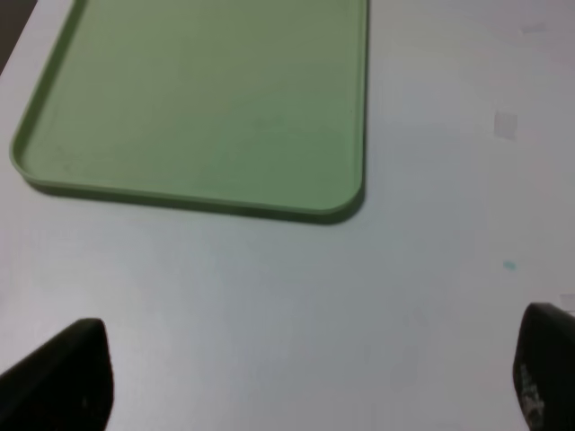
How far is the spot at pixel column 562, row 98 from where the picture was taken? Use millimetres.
Approximately 484 mm

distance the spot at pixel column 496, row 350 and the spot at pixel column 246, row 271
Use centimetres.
Approximately 17 cm

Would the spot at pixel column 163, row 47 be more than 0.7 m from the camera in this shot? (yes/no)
No

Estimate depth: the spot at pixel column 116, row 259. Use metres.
Approximately 0.38 m

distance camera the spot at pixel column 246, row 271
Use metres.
Approximately 0.38 m

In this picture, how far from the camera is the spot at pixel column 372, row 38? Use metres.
Approximately 0.51 m

